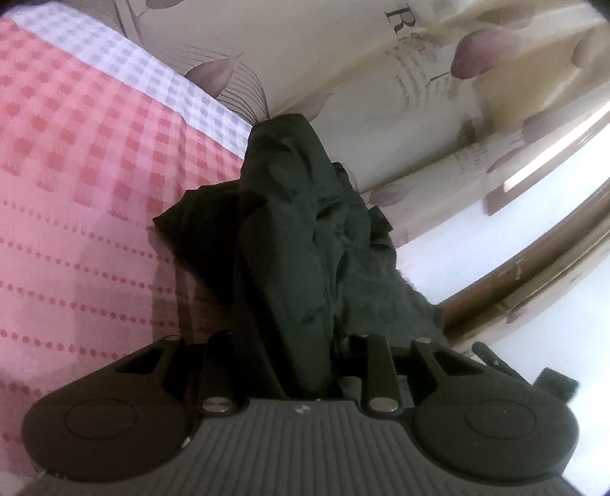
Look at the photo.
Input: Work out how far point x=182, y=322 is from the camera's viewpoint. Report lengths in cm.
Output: 15.0 centimetres.
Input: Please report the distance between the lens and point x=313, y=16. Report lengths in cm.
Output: 25.9 centimetres.
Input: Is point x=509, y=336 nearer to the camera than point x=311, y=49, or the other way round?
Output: Point x=311, y=49.
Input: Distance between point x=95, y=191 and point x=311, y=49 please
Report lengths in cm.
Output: 30.6 centimetres.
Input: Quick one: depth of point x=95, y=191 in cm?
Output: 13.7 centimetres.
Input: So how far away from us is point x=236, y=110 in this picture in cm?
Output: 34.8 centimetres.
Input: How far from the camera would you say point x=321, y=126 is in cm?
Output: 37.4 centimetres.
